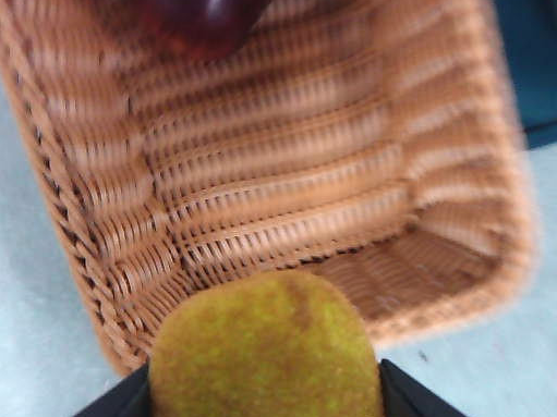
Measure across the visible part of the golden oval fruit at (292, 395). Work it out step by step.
True size: about 5.0 cm
Edges: (152, 395), (380, 395)
Size in pixels = 380 - 152 = 228 px
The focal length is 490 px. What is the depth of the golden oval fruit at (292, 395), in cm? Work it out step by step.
Depth = focal length * true size / size in pixels = 490 * 5.0 / 228 = 10.7 cm
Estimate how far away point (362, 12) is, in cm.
24.7
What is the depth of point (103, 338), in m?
0.215
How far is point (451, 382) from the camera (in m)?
0.284
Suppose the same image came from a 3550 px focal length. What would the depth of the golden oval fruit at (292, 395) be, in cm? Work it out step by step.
Depth = focal length * true size / size in pixels = 3550 * 5.0 / 228 = 77.9 cm
